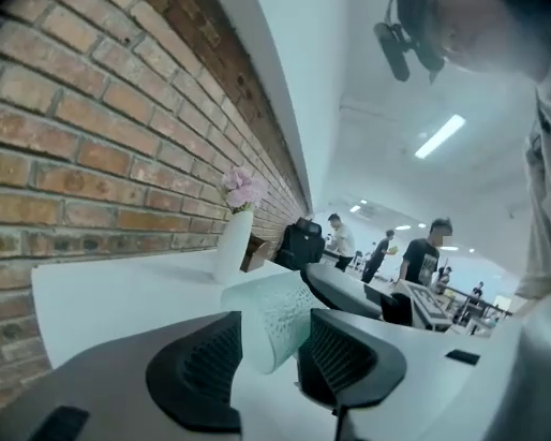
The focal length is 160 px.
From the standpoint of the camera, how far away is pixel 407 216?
2.85 m

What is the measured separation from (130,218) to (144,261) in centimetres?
11.5

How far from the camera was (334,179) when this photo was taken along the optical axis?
10.789 ft

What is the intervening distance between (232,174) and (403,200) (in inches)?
145.05

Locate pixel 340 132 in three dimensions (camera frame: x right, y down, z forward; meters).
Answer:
(1.208, -1.682, 2.761)

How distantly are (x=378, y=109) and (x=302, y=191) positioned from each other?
155.9cm

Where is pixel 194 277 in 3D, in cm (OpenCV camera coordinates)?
(-20.9, 14.3, 37.2)

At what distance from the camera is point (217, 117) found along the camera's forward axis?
449 millimetres

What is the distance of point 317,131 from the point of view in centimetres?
116.0

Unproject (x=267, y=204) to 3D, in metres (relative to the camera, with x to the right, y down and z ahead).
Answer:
(-0.055, -0.111, 1.105)

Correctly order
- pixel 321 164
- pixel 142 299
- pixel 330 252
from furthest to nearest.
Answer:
pixel 330 252, pixel 321 164, pixel 142 299

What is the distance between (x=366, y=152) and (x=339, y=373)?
383.1cm

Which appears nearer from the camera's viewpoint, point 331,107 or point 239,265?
point 239,265

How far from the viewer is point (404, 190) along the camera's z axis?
2.79m

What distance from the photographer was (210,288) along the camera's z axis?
0.35 m

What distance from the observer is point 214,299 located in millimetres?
312

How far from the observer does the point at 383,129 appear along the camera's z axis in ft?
7.02

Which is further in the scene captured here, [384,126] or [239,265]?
[384,126]

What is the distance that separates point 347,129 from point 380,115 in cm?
85.4

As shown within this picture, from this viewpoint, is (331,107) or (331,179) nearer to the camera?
(331,107)

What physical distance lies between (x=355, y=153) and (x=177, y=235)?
3.63m

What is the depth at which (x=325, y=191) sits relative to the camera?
3.39 metres

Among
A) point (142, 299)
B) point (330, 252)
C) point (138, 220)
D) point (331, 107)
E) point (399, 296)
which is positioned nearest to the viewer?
point (399, 296)
